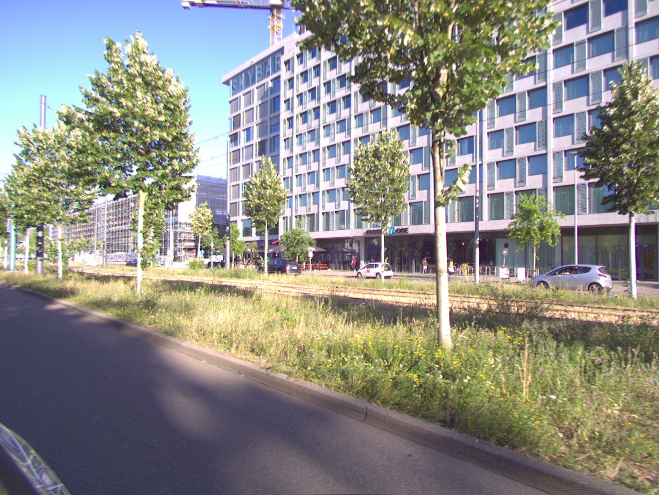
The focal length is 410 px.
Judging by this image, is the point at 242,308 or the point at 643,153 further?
the point at 643,153

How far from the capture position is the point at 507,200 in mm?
35954

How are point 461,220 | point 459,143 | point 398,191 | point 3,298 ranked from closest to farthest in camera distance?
point 459,143
point 3,298
point 398,191
point 461,220

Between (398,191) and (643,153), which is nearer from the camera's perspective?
(643,153)

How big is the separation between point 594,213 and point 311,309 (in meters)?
30.3

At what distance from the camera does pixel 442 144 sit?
487cm

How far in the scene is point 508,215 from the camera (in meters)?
36.1

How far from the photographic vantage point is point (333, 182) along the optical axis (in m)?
52.4

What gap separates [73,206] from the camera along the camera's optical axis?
63.7 ft

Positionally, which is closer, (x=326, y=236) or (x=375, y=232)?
(x=375, y=232)

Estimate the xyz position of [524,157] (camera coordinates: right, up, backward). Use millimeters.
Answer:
(16986, 7542, -34914)

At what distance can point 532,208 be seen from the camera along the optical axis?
89.8 ft

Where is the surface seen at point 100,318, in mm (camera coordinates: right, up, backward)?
(-5072, -1528, -9360)

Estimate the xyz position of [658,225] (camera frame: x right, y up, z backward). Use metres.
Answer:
(24.52, 1.56, -29.54)

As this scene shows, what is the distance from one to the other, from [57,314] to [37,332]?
2.68 metres

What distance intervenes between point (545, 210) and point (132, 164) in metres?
32.0

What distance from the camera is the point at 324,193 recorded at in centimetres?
5400

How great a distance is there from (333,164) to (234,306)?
4519 centimetres

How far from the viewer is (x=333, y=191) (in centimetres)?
5316

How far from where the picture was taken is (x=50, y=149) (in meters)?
18.8

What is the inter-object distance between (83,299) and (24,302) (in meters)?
3.12

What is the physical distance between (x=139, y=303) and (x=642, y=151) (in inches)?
582

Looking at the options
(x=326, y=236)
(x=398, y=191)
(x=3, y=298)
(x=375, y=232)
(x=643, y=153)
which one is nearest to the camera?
(x=643, y=153)
